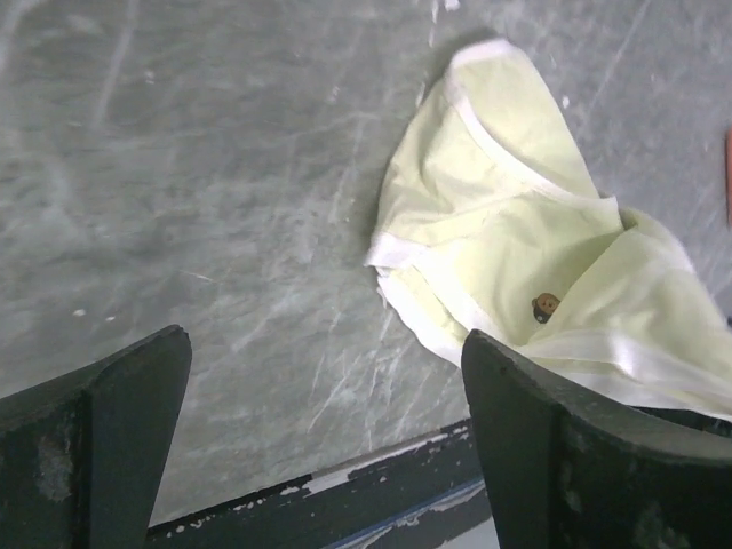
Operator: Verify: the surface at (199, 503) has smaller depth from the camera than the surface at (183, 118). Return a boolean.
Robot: false
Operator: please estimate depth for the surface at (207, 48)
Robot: about 17.4 centimeters
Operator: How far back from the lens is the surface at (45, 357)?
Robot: about 17.6 centimeters
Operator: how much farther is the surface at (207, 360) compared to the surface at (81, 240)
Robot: about 4.8 centimeters
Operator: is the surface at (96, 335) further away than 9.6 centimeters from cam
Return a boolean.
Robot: true
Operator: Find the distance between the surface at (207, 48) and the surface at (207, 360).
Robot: about 12.9 centimeters
